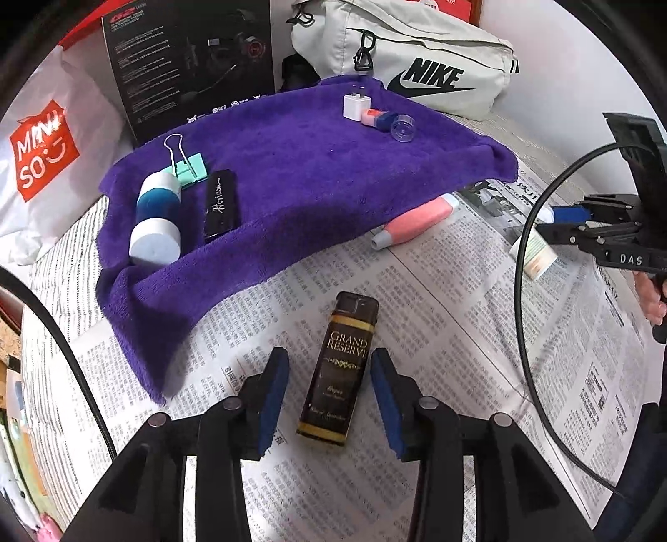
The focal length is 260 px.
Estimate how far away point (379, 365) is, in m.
0.101
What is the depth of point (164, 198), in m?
0.140
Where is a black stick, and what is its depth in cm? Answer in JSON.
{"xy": [221, 207], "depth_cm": 15.9}
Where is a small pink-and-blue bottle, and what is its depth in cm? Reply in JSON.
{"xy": [382, 119], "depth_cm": 22.3}
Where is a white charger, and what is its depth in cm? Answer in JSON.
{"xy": [357, 106], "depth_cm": 23.9}
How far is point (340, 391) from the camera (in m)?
0.110
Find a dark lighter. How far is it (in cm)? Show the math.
Pixel: (340, 367)
Edge pixels: (317, 361), (364, 374)
Size in pixels = sqrt((364 - 317)**2 + (374 - 361)**2) = 49 px
True size ~ 2.3 cm
Depth = focal length * true size / size in pixels = 260 * 2.3 / 49 = 12.2 cm
